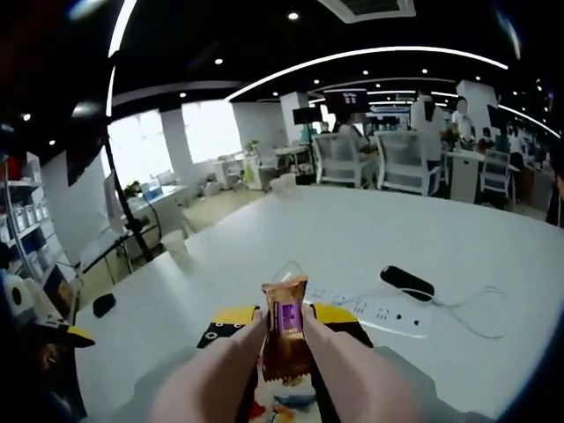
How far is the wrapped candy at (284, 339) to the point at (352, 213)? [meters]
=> 0.551 meters
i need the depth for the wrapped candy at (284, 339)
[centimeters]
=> 9.7 centimeters
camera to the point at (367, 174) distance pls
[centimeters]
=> 175.8 centimeters
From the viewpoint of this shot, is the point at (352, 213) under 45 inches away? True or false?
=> true
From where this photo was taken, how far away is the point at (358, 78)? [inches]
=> 152.3 inches
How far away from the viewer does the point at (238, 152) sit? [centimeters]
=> 519.6 centimeters
